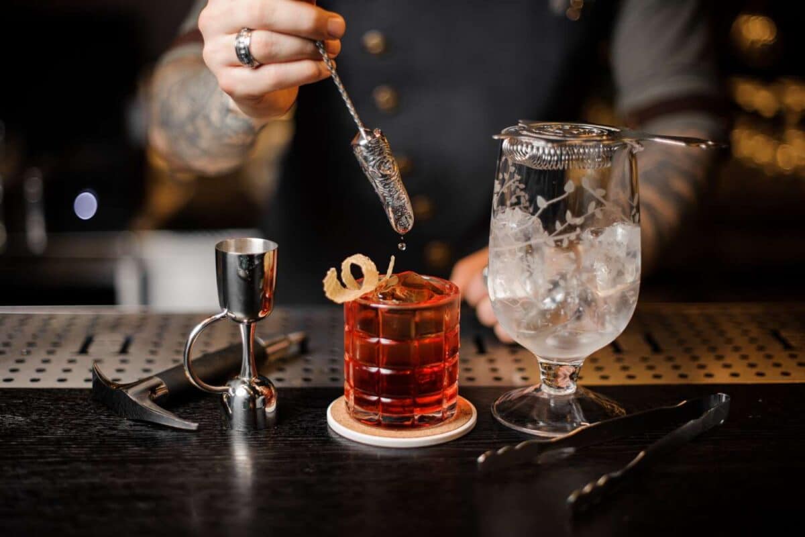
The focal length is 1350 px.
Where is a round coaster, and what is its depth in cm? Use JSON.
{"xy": [399, 434], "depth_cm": 88.8}
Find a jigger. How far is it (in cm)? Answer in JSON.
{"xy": [245, 311], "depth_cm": 89.6}
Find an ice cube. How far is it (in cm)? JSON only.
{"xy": [408, 289], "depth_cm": 91.5}
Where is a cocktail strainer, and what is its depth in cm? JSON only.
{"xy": [576, 144], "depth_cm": 86.4}
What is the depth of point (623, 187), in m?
0.885
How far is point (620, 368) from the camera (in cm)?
103.6
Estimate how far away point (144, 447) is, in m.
0.873
